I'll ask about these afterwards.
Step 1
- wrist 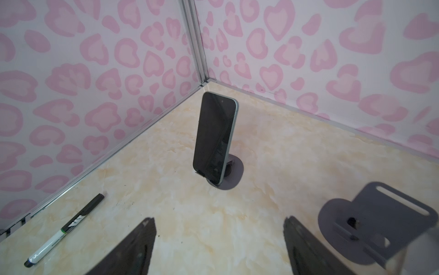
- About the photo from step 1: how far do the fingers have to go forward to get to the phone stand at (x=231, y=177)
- 20.0 centimetres
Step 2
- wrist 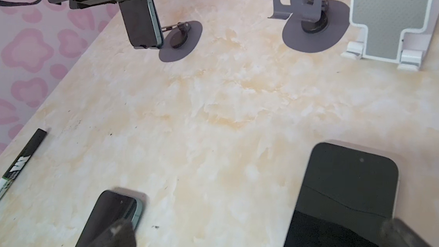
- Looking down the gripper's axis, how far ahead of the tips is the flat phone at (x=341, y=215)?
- 7.7 centimetres
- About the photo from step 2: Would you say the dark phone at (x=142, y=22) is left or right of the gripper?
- left
